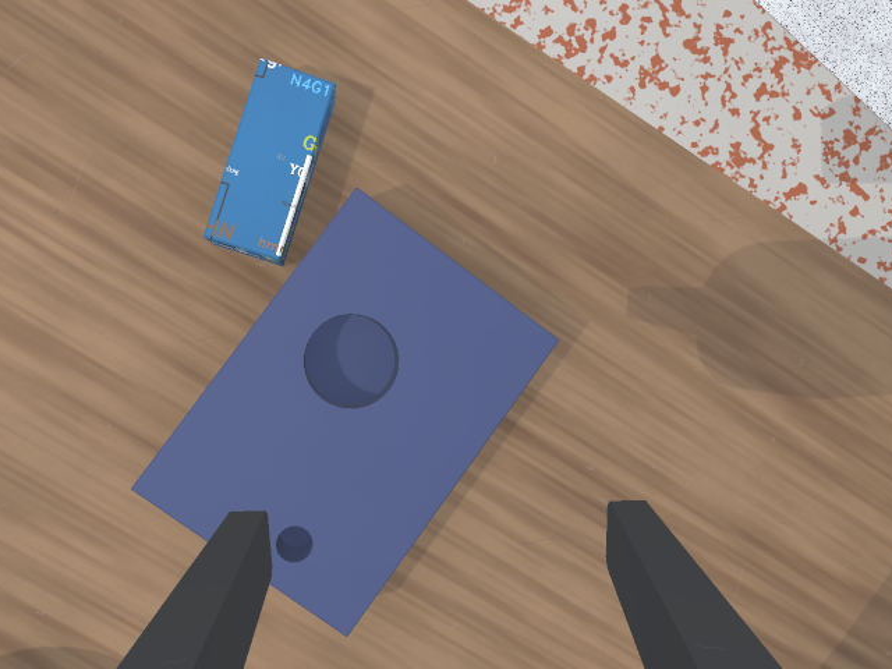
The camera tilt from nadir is 8 deg.
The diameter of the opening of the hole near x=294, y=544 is 1.4 cm.
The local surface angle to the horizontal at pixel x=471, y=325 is 0 deg.
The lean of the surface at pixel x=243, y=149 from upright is 90 deg.
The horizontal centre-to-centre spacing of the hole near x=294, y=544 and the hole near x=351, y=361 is 7.5 cm.
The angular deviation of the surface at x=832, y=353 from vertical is 90 deg.
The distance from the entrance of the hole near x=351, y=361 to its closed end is 2.2 cm.
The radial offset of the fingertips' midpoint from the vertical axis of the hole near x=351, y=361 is 2.3 cm.
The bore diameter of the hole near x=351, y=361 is 3.7 cm.
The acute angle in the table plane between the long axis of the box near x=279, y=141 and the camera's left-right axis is 73 deg.
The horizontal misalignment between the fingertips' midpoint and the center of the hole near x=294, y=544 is 5.9 cm.
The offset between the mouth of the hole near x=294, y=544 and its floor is 2.3 cm.
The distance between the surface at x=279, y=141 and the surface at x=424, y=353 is 10.3 cm.
